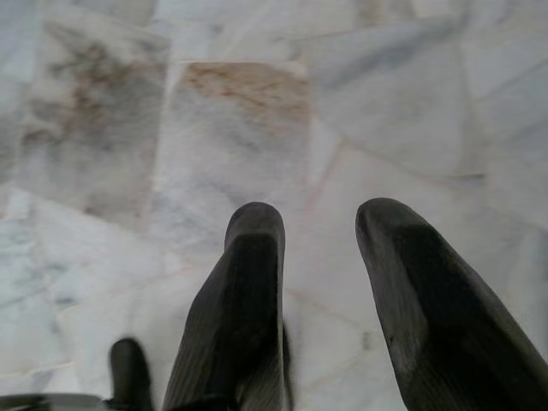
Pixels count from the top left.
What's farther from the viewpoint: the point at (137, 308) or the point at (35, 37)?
the point at (35, 37)
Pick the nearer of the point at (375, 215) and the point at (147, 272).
the point at (375, 215)
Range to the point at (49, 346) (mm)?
about 686 millimeters
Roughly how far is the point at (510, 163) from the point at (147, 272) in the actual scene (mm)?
about 853 millimeters
